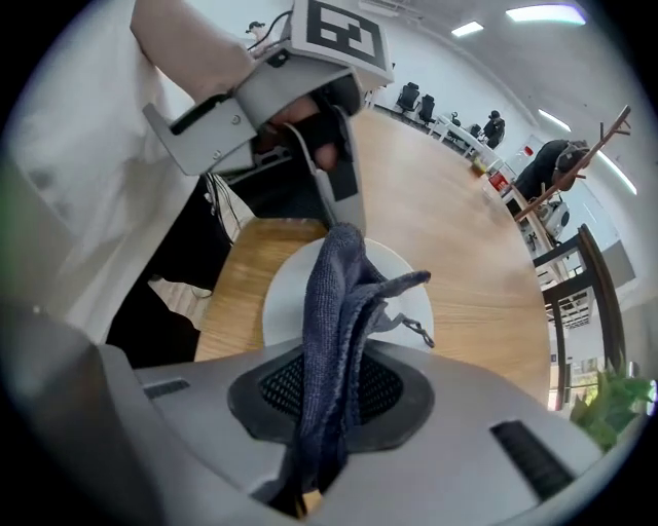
[request] Find the depth of the plate at (282, 298). Use mm. Reply in plain English.
[reply] Depth: 123 mm.
[request] What distance is the dark blue cloth at (334, 338) from the camera at? Use mm. Reply in plain English.
[reply] Roughly 77 mm.
[request] In this picture, how far from the camera is point (405, 253)? Use mm. Reply in plain English.
[reply] About 175 mm from the camera.
[request] How far is point (471, 216) from where the picture was taken? Use mm. Reply in plain English.
[reply] 264 mm from the camera.
[request] More than 80 mm between the camera and point (270, 257)?
[reply] Yes.
